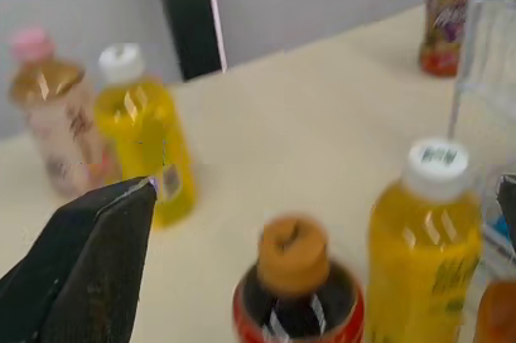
(1) Towing the cap seen at (437, 175) and the pink-capped bottle seen at (52, 92) away from the lens together, is the cap seen at (437, 175) the trailing one?
Solution: yes
(2) If the pink-capped bottle seen at (52, 92) tows the cap seen at (437, 175) behind it, which way is the pair heading in the image, right or left?
Solution: left
(3) In the camera's image, would moving the pink-capped bottle seen at (52, 92) straight to the right head it toward the cap seen at (437, 175)?
Solution: yes
